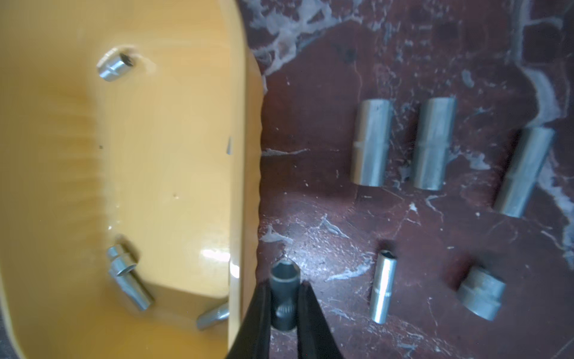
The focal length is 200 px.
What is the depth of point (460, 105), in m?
0.120
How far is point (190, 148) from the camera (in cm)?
15.6
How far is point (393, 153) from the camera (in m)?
0.131
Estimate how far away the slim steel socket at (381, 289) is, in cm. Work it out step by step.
Real size ≈ 4.9 cm
Edges: (376, 322), (388, 251)
Size in pixels = √((388 − 376)² + (322 − 251)²) = 72 px
Depth = focal length × real size / size in pixels = 200 × 4.9 / 72 = 13.6 cm
